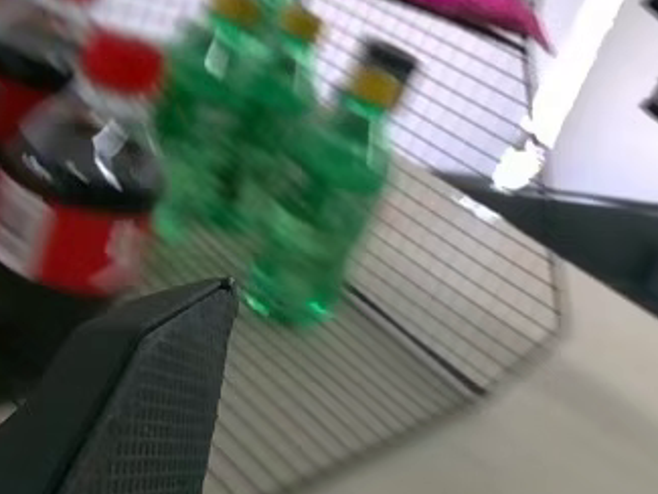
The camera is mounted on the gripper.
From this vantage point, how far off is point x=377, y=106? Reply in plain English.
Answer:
The z-distance from the camera to point x=377, y=106 is 43.4 centimetres.
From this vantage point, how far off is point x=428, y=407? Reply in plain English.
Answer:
The z-distance from the camera to point x=428, y=407 is 46.6 centimetres.
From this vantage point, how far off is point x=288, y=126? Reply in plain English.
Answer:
The z-distance from the camera to point x=288, y=126 is 51.8 centimetres.
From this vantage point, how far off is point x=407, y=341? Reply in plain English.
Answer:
The z-distance from the camera to point x=407, y=341 is 52.4 centimetres.
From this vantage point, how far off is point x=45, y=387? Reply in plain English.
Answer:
The z-distance from the camera to point x=45, y=387 is 7.3 centimetres.
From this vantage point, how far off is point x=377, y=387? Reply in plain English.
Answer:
The z-distance from the camera to point x=377, y=387 is 46.4 centimetres.
